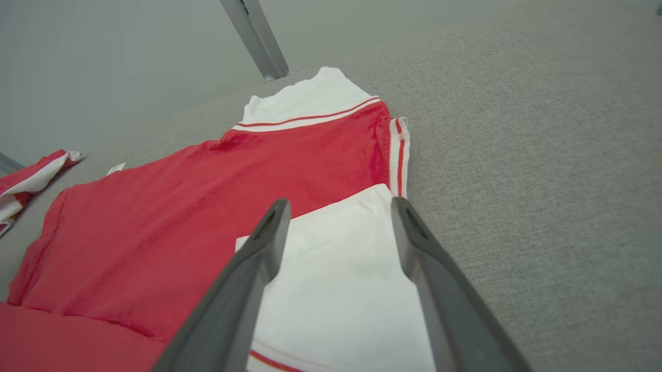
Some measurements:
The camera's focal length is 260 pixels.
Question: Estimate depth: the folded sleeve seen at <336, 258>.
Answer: 0.166 m

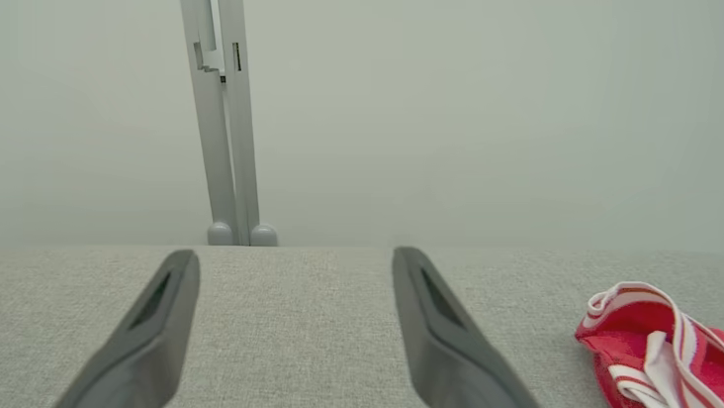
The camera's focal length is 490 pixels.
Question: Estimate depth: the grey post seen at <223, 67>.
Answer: 0.632 m

